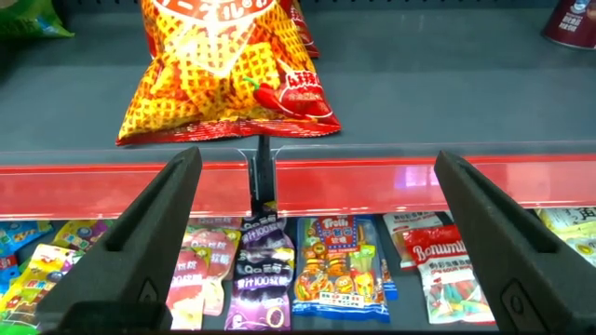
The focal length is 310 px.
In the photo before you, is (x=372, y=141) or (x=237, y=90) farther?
(x=372, y=141)

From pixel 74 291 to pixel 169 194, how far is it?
3.6 cm

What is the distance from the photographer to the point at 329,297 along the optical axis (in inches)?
19.57

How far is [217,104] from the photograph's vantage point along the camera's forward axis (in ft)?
0.65

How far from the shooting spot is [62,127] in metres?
0.23

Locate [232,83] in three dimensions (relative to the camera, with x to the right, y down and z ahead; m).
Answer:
(-0.041, -0.055, 0.188)

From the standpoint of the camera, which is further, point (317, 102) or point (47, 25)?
point (47, 25)

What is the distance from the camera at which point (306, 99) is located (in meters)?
0.21

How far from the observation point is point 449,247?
556 mm

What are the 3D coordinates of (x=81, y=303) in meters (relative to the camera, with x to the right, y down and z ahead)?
(-0.045, 0.027, 0.063)

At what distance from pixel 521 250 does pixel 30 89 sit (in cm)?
36.0

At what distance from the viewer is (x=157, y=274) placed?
0.08m

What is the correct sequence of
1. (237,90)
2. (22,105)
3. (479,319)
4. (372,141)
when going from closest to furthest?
1. (237,90)
2. (372,141)
3. (22,105)
4. (479,319)

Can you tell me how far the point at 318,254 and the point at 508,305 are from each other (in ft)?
1.54

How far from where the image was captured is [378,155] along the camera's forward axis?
0.21 m

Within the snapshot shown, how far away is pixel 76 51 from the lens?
32.0 cm

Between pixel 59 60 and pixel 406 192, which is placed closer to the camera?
pixel 406 192

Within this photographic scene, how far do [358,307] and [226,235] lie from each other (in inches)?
10.27

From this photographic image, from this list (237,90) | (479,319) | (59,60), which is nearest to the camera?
(237,90)

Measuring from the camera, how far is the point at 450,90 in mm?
266

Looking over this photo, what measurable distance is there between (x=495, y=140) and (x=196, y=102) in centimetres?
20.4

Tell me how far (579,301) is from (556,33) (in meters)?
0.38

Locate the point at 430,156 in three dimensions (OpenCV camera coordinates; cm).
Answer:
(8.8, -1.1, 20.7)
